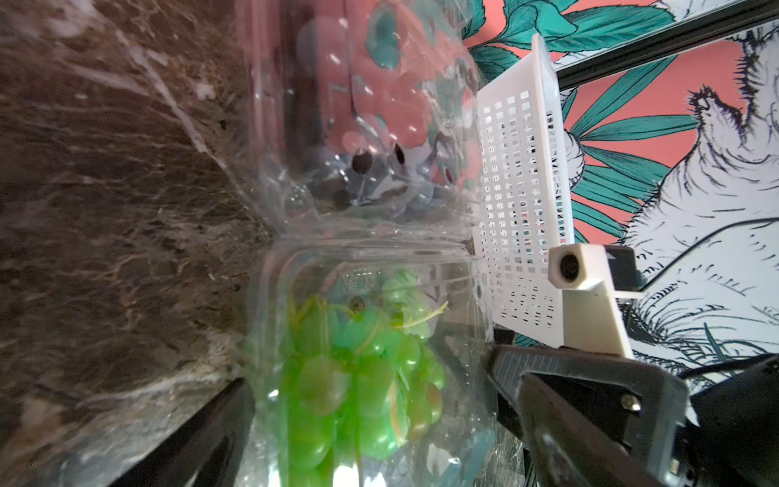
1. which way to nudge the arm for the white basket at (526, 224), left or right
Right.
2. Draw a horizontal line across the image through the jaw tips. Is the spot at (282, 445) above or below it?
Below.
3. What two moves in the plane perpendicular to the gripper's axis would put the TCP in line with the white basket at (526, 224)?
16.2 cm to the right and 4.0 cm down.
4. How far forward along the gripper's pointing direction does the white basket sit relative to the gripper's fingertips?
Around 21.8 cm.
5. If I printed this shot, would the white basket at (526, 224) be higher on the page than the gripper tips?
Yes.
